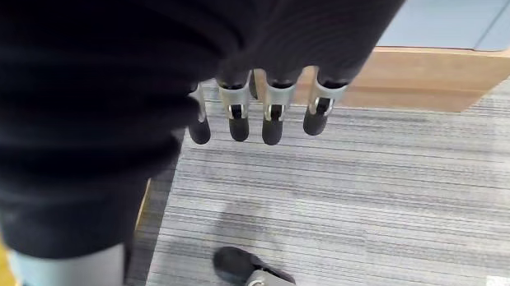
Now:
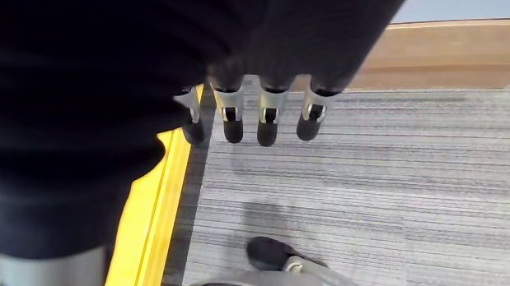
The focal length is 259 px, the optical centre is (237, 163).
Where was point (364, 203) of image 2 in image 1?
[330, 215]
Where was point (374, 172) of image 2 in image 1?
[340, 185]
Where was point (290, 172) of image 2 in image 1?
[261, 183]
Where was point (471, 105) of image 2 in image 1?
[431, 126]
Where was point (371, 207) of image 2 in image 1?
[336, 220]
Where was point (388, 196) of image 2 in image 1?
[352, 210]
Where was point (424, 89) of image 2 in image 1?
[389, 109]
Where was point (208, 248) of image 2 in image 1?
[172, 258]
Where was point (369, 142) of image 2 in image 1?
[337, 156]
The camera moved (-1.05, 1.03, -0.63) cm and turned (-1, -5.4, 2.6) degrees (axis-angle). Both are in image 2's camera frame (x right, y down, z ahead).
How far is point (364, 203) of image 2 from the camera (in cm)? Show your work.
Match in image 1: (330, 215)
Lens distortion: small
Without the rotation = (330, 215) rotated by (1, 5.4, -2.6) degrees = (361, 207)
Disparity in y = 207 - 203 = 4 px, too small to triangulate
Depth by eye ≈ 60.8 cm
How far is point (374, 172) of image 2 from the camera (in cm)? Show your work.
Match in image 1: (340, 185)
Lens distortion: small
Without the rotation = (340, 185) rotated by (1, 5.4, -2.6) degrees = (370, 176)
Disparity in x = 370 - 374 = -4 px, too small to triangulate
Depth by eye ≈ 62.6 cm
